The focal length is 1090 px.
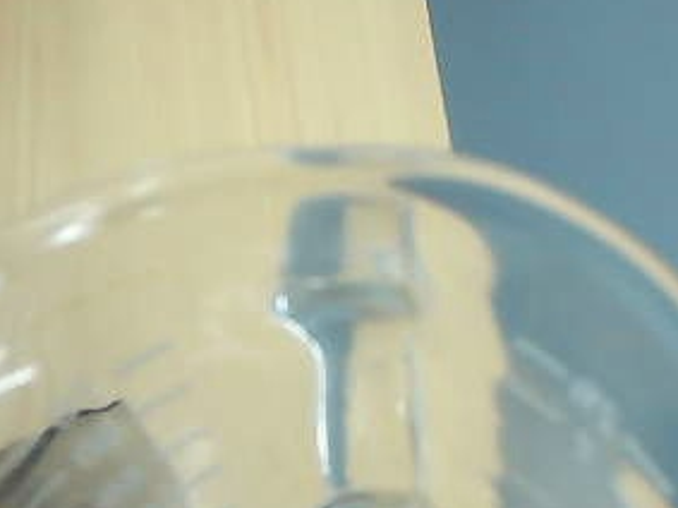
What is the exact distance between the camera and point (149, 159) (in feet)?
1.57

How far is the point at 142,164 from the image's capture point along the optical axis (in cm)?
47.4

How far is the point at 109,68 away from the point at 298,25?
15.7cm

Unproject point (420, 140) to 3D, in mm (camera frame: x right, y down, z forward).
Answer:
(51, -72, 687)

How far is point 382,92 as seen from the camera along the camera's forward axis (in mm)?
660

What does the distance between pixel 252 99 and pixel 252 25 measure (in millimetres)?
43

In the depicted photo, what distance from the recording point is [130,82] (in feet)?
1.57

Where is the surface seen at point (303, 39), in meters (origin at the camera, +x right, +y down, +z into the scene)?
(-0.020, -0.118, 0.602)

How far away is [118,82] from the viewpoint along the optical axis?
472 mm

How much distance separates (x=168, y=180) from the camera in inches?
19.14

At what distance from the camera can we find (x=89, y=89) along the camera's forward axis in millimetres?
458

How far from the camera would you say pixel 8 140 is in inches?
16.43

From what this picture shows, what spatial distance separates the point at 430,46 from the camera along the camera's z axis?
28.67 inches

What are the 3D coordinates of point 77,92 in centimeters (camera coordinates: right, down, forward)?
(-10.4, -6.6, 45.2)
